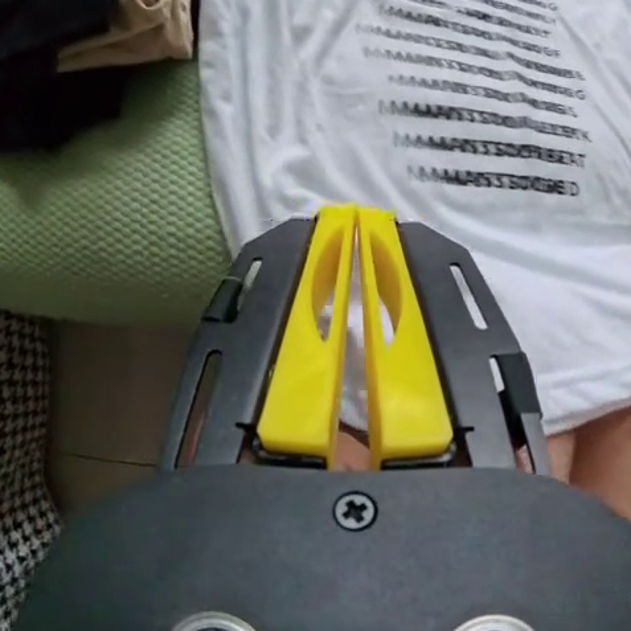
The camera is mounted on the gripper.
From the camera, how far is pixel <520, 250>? 266 millimetres
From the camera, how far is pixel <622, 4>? 285 millimetres
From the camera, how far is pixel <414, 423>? 70 millimetres
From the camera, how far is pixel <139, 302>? 283 millimetres
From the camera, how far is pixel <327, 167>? 253 millimetres
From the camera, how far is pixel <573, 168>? 265 millimetres
